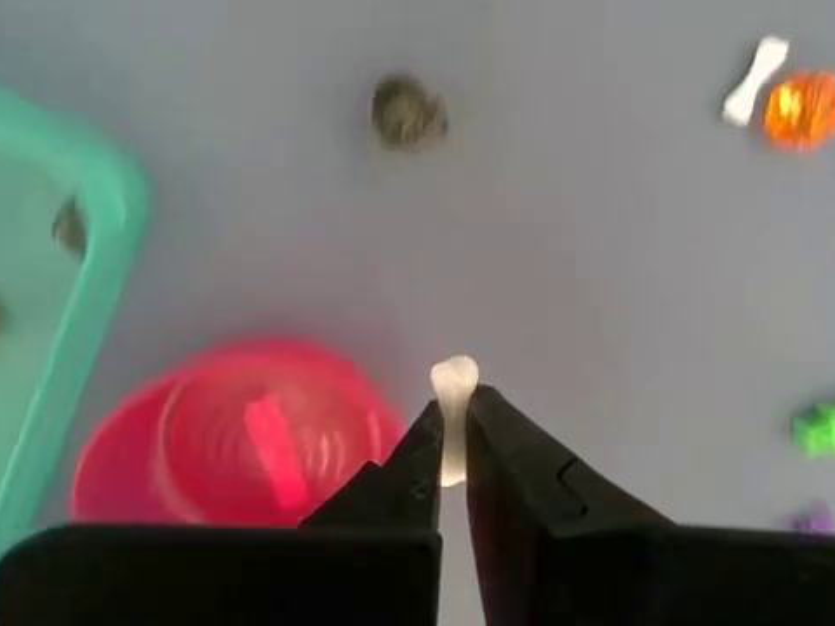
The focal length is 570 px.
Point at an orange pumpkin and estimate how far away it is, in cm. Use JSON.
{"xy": [804, 115], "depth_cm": 19.0}
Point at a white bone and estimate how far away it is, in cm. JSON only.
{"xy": [773, 49], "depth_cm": 18.4}
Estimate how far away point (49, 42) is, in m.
0.17
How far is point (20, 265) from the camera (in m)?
0.19
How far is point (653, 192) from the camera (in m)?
0.20
